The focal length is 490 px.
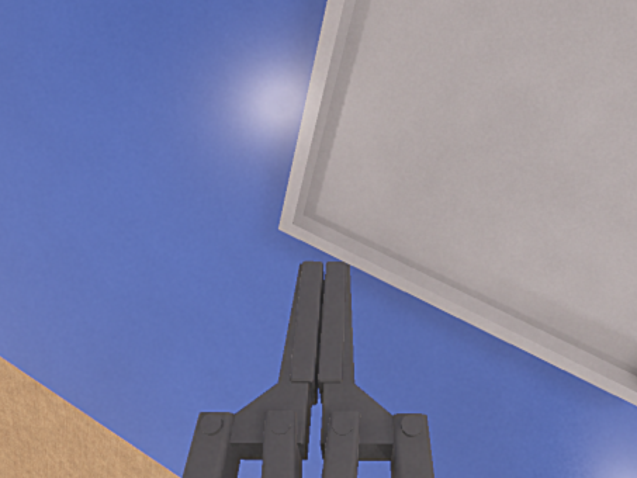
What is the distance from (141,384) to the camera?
445mm

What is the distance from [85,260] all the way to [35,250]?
5.4 cm

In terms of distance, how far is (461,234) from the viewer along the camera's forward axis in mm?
236

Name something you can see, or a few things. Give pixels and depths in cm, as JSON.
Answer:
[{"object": "tray", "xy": [573, 127], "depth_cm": 19.1}]

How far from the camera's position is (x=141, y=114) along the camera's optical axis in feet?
0.983

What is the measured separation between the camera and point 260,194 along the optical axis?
286 mm

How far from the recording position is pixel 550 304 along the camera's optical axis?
0.757 ft

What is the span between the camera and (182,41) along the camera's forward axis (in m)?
0.263

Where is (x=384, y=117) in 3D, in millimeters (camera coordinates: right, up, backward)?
(31, 57, -227)

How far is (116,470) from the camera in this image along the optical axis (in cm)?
244.3

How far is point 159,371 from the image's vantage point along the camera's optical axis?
423mm

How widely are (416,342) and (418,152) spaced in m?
0.117

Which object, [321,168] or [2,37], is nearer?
[321,168]

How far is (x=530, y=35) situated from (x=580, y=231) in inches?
3.41

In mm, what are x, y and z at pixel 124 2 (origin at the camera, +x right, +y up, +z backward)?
(-100, 124, -269)

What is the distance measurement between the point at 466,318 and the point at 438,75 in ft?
0.390
